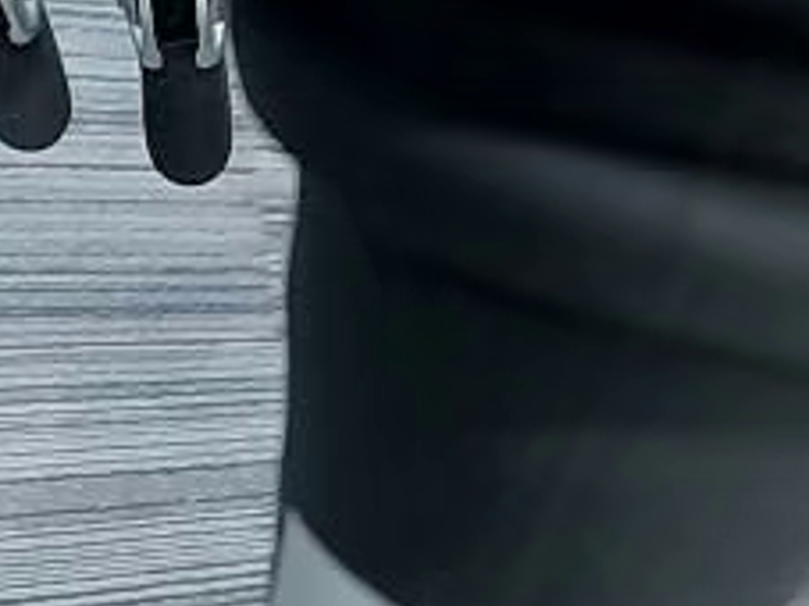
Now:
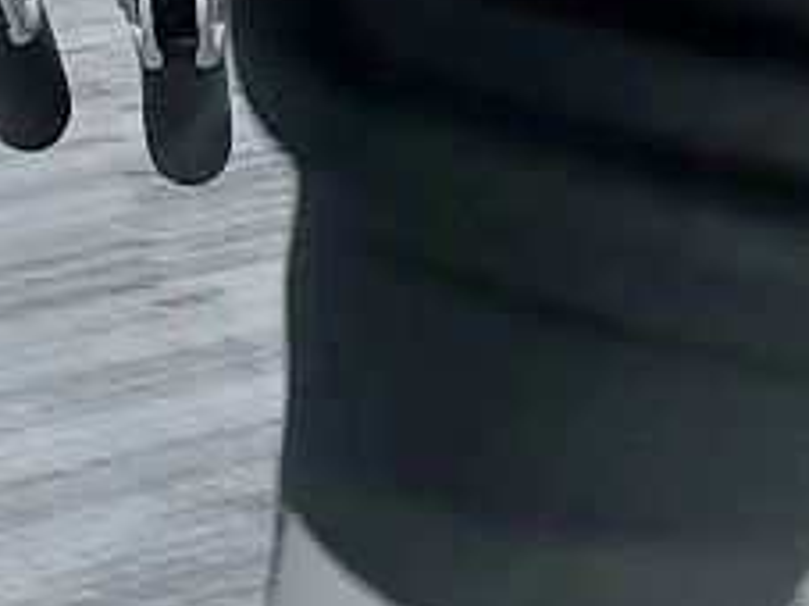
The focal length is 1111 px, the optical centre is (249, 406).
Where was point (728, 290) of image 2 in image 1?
on the gripper
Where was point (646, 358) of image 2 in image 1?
on the gripper
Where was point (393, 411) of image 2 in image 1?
on the gripper
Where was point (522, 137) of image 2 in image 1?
on the gripper
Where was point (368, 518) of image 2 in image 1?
on the gripper
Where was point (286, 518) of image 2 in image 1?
on the gripper
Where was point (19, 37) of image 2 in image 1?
on the gripper
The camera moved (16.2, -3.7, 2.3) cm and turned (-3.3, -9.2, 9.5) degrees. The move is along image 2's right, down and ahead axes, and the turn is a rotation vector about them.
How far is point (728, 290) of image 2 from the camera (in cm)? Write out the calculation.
Match in image 1: it moves with the camera, so can't triangulate
Depth by eye ≈ 5.8 cm
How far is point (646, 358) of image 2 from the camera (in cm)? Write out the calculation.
Match in image 1: it moves with the camera, so can't triangulate
Depth by eye ≈ 6.1 cm
